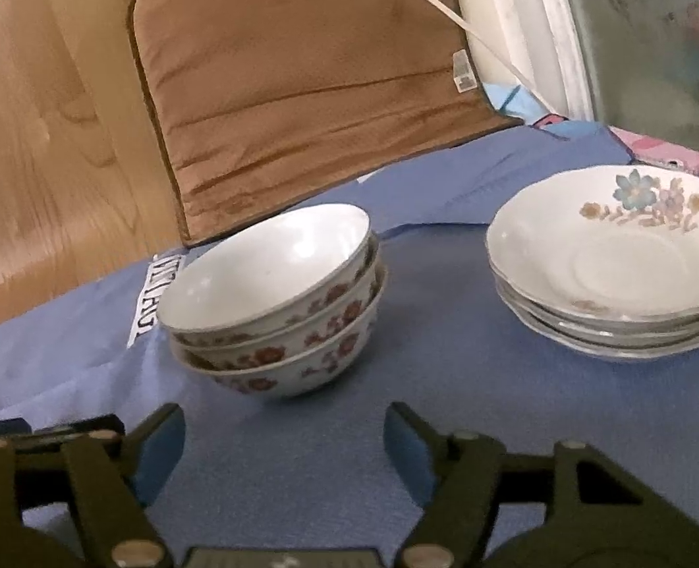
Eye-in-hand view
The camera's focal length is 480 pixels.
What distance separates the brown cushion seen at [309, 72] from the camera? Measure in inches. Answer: Around 18.7 inches.
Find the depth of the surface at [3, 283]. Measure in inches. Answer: Around 18.1 inches.
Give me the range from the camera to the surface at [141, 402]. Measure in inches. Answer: Around 8.3 inches.
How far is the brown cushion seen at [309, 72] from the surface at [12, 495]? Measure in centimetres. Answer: Around 48.9 centimetres.
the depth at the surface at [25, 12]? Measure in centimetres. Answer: Around 36.8 centimetres.
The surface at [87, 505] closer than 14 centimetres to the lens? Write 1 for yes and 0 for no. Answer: 1
